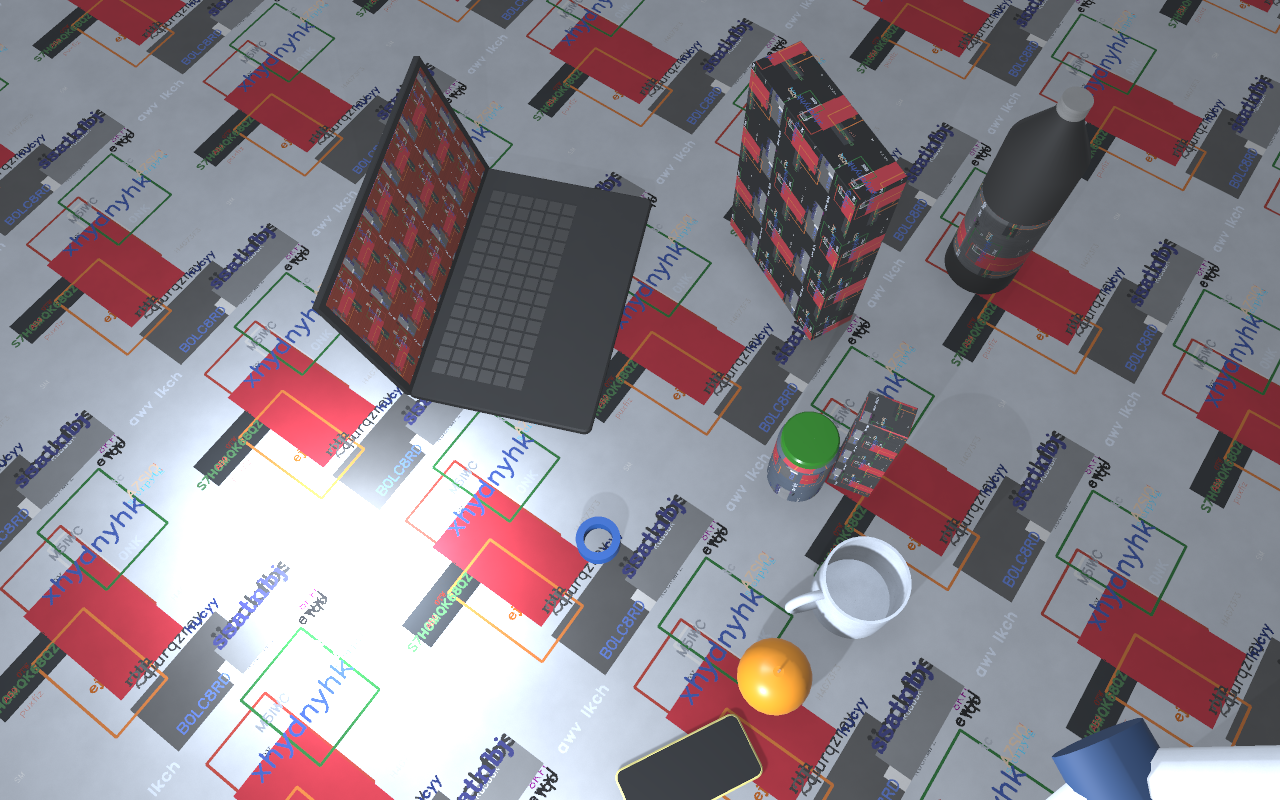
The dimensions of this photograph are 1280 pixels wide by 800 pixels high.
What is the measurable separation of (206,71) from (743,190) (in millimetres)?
777

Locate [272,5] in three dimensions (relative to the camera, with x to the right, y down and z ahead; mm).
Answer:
(-525, -564, 1424)

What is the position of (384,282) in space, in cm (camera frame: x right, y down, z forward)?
(-28.3, -13.0, 110.3)

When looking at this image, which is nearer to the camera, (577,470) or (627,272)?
(577,470)

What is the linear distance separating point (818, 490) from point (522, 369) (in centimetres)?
37.3

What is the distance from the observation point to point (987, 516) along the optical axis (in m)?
1.124

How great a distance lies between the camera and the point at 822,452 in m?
1.022

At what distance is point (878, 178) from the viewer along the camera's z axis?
94.6 cm

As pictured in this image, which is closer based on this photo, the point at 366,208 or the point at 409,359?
the point at 366,208

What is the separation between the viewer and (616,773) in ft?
3.334

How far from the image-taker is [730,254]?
1259 millimetres

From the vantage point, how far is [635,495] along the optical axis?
1137 mm

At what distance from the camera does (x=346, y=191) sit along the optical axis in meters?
1.301

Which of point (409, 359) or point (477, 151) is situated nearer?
point (409, 359)

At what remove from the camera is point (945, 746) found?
1.030 meters

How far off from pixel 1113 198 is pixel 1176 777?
2.739ft

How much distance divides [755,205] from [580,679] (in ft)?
1.876

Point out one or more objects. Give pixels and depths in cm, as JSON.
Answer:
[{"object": "laptop", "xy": [480, 272], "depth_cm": 123.8}]
